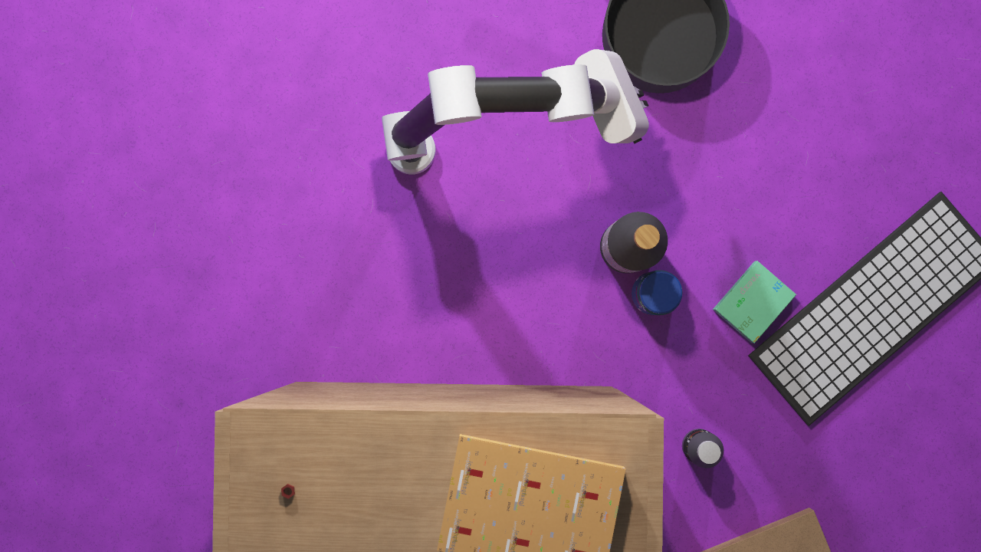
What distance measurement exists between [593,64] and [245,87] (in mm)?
582

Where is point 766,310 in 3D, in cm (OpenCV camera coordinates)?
(38.7, 4.9, 221.5)

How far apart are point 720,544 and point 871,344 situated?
0.353 meters

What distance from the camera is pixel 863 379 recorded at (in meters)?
2.229

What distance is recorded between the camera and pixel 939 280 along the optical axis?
87.82 inches

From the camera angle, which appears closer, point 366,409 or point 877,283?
point 366,409

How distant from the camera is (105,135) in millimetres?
2250

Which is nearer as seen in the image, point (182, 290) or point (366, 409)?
point (366, 409)

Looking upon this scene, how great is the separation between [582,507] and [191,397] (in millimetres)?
825

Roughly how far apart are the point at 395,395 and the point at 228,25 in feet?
2.140

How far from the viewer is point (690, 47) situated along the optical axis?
2.248 meters

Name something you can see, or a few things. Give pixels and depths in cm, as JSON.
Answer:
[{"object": "bottle", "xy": [703, 448], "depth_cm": 213.1}, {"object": "jar", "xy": [657, 293], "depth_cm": 213.2}]

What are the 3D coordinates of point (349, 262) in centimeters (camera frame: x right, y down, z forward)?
(-20.0, -1.9, 224.6)

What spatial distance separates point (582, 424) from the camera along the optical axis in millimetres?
1630

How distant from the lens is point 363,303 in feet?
7.365

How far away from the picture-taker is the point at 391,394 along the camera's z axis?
76.46 inches

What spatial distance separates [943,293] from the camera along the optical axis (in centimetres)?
222.7
